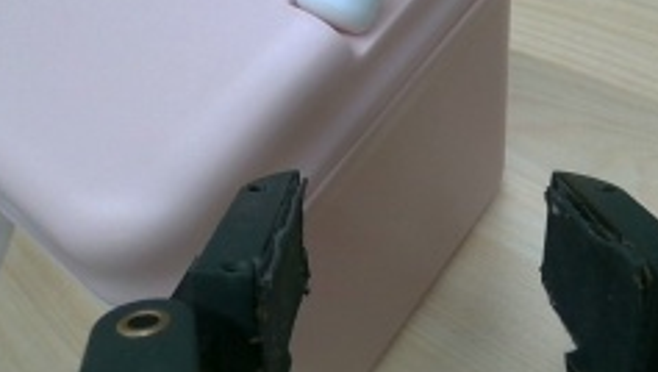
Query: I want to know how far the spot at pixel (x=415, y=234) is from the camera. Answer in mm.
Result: Roughly 209 mm.
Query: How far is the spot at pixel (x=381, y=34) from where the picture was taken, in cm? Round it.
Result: Roughly 14 cm.
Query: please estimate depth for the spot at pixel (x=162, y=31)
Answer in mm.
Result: Roughly 146 mm.
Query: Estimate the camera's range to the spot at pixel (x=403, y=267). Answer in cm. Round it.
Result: Roughly 22 cm.
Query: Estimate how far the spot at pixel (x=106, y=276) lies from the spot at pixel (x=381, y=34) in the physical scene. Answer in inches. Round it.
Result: Roughly 3 in.
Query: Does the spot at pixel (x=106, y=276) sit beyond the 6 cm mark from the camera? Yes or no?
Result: Yes.
